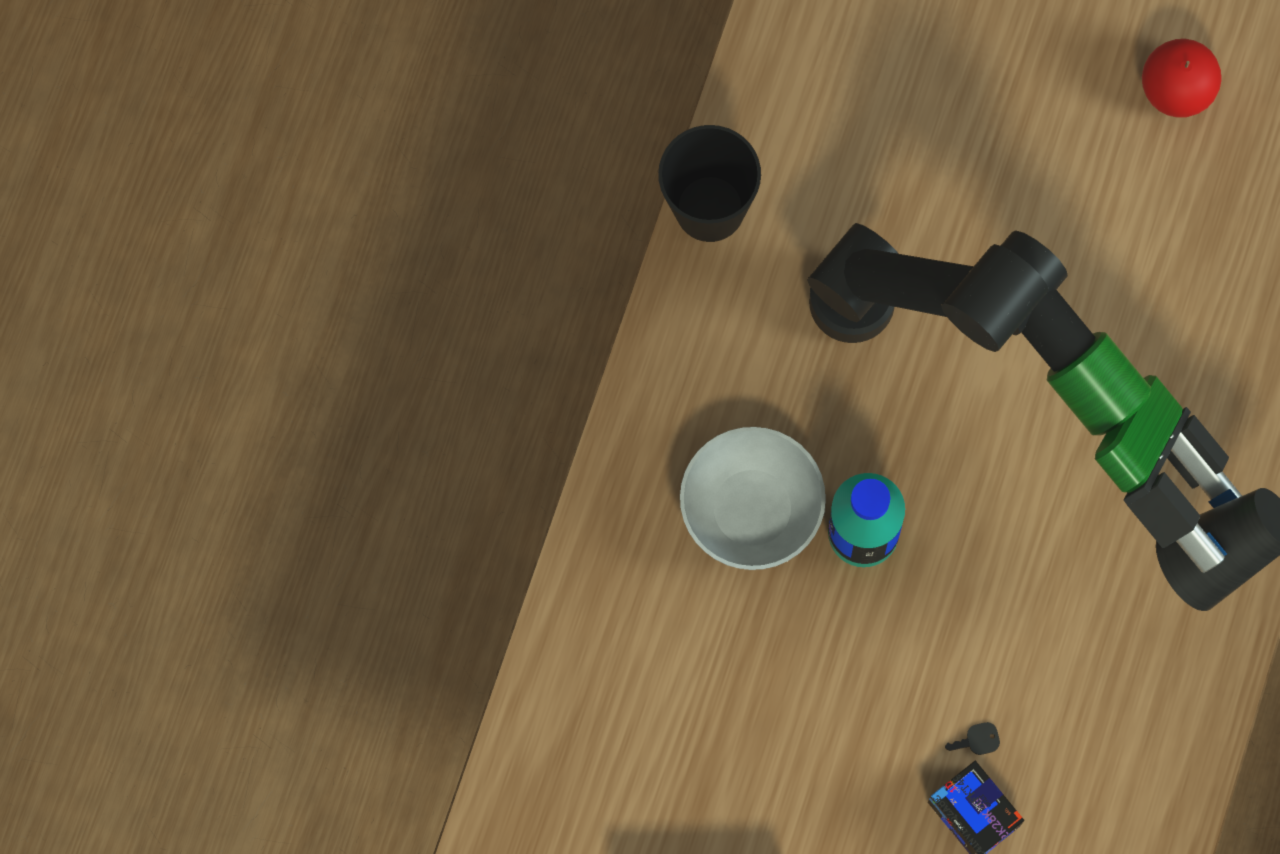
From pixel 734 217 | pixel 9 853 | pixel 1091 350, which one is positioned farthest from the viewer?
pixel 9 853

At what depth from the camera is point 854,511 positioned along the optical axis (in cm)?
263.4

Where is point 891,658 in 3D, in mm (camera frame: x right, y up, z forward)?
(201, -185, 2736)

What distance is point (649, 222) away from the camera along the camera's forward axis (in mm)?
3489

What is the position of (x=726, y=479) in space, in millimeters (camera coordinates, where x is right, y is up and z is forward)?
(70, -43, 2767)

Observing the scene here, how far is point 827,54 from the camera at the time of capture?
2.85 m

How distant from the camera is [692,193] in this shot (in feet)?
9.26

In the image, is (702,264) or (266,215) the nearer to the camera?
(702,264)

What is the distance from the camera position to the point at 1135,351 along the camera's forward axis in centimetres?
278.8

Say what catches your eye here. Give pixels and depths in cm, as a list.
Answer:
- bottle (866, 519): 263.4 cm
- cup (709, 180): 282.5 cm

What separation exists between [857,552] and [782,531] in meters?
0.08

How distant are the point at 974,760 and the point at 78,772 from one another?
1.05 metres

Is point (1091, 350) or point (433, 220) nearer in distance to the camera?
point (1091, 350)

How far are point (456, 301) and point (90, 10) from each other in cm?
49.8

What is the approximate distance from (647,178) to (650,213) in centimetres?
3.7

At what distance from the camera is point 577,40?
353.4 cm

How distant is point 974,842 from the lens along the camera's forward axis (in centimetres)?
265.6

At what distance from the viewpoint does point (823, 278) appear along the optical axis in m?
2.69
